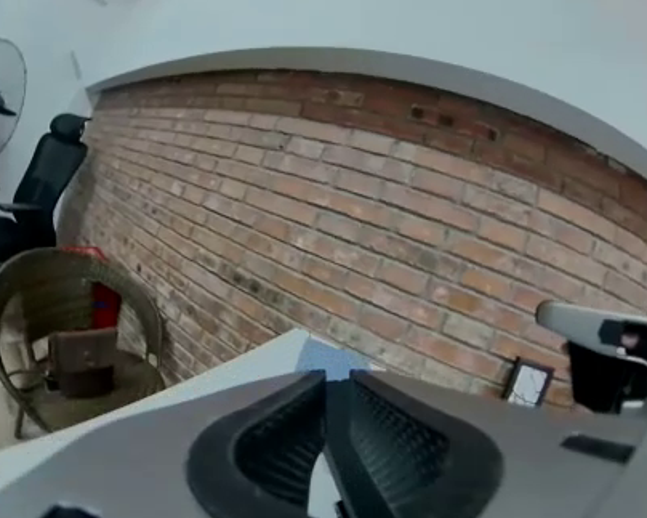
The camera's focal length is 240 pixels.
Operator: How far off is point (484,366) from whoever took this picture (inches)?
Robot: 18.2
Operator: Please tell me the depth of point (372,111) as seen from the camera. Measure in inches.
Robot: 22.5
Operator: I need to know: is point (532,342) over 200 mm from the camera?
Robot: Yes
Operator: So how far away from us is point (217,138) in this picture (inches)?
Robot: 29.7
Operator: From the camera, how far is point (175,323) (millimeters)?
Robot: 785
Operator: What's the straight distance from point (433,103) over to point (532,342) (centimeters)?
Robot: 63.3
